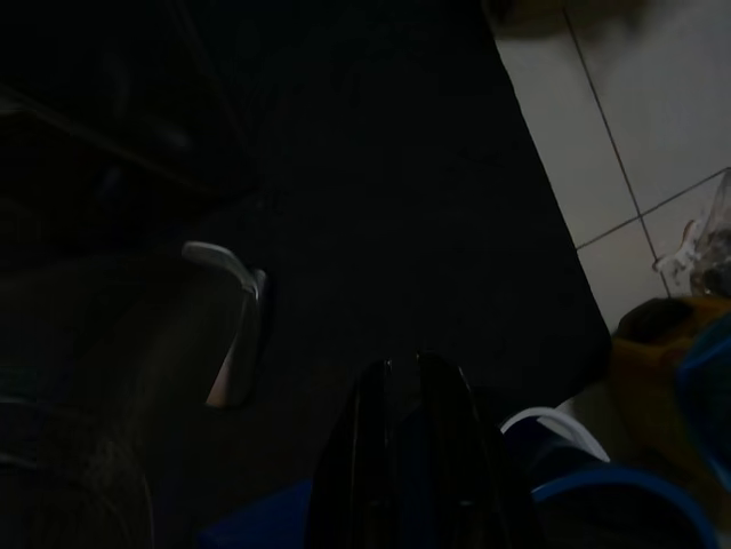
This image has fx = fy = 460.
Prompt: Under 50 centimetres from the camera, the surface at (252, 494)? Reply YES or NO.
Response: NO

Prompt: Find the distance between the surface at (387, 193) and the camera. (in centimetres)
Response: About 62.1 centimetres.

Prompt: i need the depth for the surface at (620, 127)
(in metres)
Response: Its depth is about 0.682 metres.

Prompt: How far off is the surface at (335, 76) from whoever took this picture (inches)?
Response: Roughly 23.5 inches.

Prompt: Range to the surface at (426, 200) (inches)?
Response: Estimated at 24.8 inches.

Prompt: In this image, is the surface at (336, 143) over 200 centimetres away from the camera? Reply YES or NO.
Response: NO

